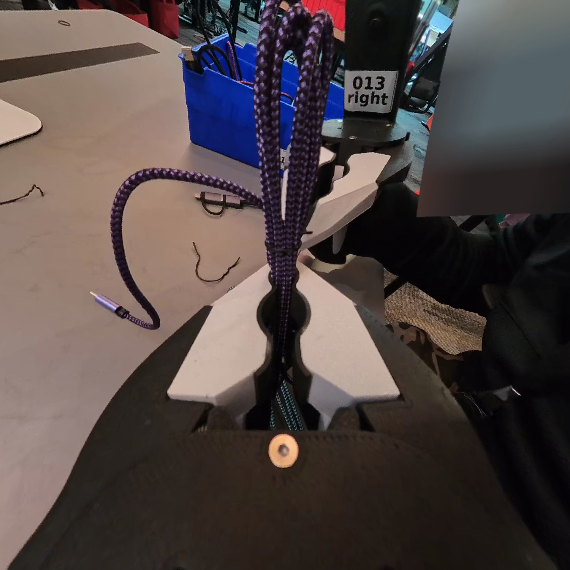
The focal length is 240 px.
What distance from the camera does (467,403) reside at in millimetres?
211

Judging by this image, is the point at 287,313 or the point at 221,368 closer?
the point at 221,368

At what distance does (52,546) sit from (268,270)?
0.324 feet

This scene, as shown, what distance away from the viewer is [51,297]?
7.53 inches

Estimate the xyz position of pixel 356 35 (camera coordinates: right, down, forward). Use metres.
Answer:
(0.048, -0.169, 0.162)

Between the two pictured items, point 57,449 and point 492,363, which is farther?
point 492,363

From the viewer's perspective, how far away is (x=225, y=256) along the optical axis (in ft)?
0.888

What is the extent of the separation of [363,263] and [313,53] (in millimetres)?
297

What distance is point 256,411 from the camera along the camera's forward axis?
18.8cm

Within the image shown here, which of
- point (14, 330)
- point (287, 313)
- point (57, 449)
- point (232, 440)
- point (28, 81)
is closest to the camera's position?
point (232, 440)

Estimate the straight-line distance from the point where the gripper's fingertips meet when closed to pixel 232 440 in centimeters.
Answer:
11.2

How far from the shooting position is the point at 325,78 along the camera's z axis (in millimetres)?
77

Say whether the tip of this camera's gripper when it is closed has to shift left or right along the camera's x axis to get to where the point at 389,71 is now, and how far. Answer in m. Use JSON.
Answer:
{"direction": "right", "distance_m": 0.076}

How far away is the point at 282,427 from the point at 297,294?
13.4 centimetres

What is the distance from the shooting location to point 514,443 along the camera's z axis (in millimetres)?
172

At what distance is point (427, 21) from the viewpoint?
2.037 m

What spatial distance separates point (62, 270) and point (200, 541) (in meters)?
0.250

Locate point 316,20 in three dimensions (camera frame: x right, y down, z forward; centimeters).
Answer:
(0.9, -7.4, 6.7)

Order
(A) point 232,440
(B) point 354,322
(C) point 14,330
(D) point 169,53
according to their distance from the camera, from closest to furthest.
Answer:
1. (A) point 232,440
2. (B) point 354,322
3. (C) point 14,330
4. (D) point 169,53

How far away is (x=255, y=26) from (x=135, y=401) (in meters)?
5.905

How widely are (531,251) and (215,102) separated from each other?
0.443m

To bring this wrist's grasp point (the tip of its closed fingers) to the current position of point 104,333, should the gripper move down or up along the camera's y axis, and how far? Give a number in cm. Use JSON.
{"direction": "down", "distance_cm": 5.4}

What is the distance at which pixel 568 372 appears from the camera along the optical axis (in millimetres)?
168

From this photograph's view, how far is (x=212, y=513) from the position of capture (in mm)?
41

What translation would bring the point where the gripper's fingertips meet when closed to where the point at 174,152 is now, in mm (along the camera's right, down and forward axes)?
(-161, -177, 196)

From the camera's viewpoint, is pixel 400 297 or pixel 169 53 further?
pixel 400 297

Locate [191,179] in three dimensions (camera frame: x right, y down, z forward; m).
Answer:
(-0.034, -0.038, 0.087)
